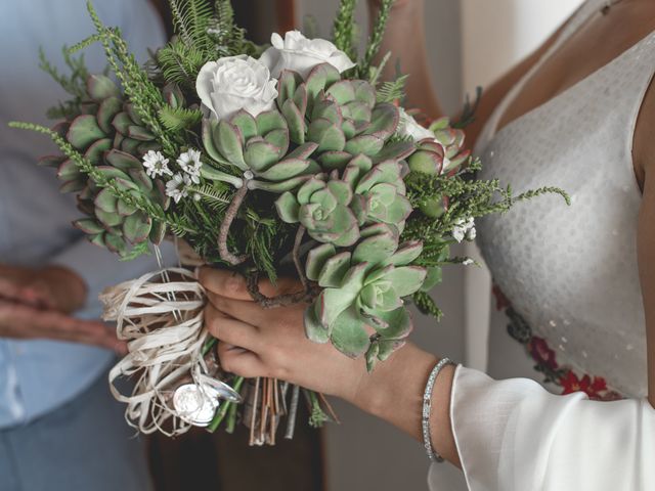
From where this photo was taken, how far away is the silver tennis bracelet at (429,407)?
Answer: 58.5 cm
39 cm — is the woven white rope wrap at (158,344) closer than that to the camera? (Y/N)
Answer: N
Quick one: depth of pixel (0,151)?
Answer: 77.8 cm
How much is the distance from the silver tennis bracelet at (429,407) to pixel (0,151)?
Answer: 40.9 cm
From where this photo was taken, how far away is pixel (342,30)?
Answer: 59.8 cm
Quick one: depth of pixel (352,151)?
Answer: 50.5 cm
